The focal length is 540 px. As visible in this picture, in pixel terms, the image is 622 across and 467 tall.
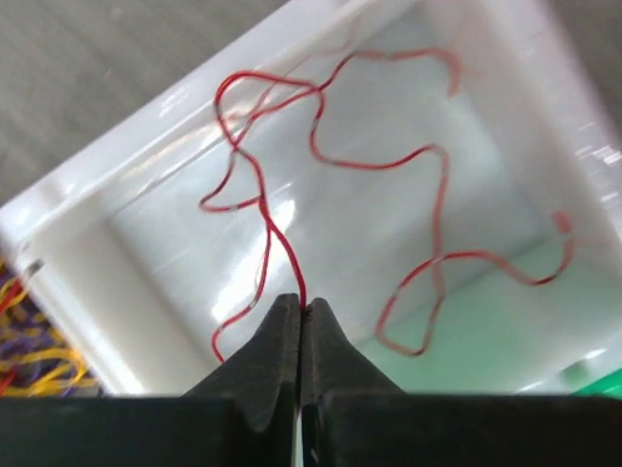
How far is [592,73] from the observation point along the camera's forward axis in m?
0.194

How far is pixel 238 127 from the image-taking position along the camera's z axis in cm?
20.6

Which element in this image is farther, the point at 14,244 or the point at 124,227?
the point at 124,227

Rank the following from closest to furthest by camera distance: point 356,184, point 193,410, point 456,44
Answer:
point 193,410
point 456,44
point 356,184

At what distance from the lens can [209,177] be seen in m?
0.212

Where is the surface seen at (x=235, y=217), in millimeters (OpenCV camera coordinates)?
(-30, -6, 215)

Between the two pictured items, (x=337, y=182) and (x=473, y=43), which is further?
(x=337, y=182)

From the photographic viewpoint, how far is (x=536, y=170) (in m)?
0.184

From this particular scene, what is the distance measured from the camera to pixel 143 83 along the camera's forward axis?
0.207 meters

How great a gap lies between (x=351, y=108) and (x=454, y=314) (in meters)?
0.085

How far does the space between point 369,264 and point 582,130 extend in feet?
0.342

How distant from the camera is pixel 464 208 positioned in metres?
0.206

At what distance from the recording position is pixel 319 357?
9.7cm

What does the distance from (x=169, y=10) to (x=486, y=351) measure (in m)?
0.162

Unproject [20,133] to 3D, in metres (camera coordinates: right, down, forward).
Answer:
(-0.116, -0.040, 0.215)

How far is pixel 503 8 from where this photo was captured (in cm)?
12.2

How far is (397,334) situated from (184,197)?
0.100 metres

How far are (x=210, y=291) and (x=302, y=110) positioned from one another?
0.081 meters

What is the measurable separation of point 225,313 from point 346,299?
0.164 ft

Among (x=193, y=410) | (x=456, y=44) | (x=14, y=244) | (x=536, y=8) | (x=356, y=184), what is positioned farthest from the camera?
(x=356, y=184)

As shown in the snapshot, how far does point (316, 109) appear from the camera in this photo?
0.203 metres

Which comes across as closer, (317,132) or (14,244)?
(14,244)

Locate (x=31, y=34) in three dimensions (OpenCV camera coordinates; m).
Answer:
(-0.107, -0.076, 0.206)
